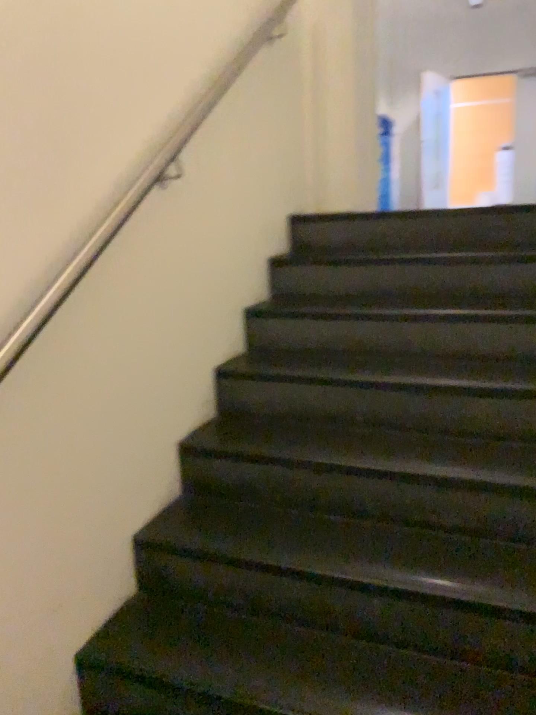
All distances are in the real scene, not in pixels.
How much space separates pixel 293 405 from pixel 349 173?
53.9 inches

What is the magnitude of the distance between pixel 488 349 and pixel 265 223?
112cm

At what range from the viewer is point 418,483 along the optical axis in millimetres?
1611

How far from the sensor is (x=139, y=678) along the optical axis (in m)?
1.39

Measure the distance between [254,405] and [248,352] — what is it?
1.04 feet

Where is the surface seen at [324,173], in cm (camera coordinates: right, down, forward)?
(27, -83, 286)

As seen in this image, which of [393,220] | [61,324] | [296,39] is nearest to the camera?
[61,324]

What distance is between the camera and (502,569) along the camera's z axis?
1438 millimetres

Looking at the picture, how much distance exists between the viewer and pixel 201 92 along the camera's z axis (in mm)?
1974

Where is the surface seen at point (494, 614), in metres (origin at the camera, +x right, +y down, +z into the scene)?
(0.50, 0.58, 1.33)

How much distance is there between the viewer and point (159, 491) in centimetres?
183

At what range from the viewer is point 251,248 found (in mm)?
2488

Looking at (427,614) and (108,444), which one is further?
(108,444)

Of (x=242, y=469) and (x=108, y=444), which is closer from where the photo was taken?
(x=108, y=444)

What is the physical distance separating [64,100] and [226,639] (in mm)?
1328

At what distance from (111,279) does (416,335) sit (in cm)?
107

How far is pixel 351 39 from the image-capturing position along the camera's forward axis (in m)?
2.89

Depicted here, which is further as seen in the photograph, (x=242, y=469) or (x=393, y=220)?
(x=393, y=220)

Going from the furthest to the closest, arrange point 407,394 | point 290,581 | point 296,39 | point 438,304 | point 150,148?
point 296,39
point 438,304
point 407,394
point 150,148
point 290,581

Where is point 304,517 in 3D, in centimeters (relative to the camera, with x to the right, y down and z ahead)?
(11, 47, 170)

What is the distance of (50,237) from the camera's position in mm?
1334

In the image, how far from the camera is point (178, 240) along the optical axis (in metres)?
1.90

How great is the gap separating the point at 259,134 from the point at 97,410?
4.99ft
